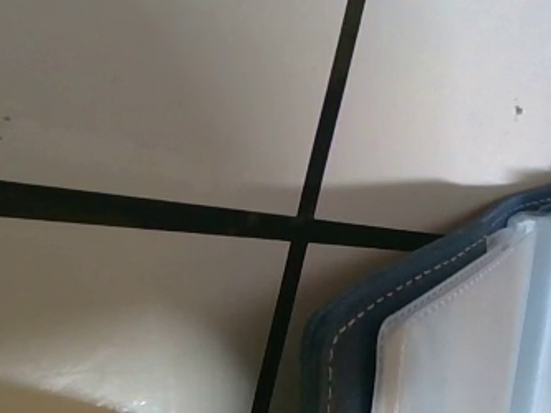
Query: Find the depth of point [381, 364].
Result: Around 106 mm
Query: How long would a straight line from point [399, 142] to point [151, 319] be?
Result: Around 55 mm
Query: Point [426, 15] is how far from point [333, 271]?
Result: Around 47 mm
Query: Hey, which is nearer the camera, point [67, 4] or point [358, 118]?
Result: Point [67, 4]
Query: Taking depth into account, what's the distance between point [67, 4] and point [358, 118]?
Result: Around 51 mm
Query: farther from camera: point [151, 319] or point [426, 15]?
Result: Point [426, 15]
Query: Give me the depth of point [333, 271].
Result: Around 113 mm
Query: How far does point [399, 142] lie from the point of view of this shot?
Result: Around 117 mm
